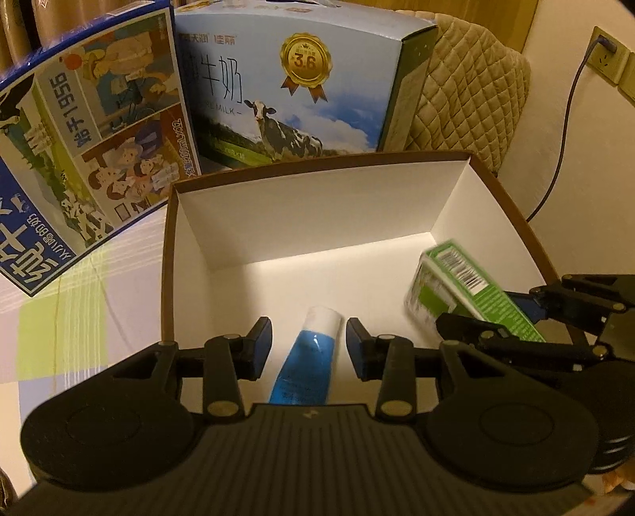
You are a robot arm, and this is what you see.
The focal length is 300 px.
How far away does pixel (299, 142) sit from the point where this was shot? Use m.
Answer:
0.264 m
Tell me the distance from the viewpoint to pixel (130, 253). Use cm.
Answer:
28.2 cm
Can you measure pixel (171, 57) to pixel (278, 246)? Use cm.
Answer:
20.4 cm
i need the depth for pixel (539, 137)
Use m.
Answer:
0.452 m
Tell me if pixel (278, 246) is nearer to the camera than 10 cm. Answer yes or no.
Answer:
no
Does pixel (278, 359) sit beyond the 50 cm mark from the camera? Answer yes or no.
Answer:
no
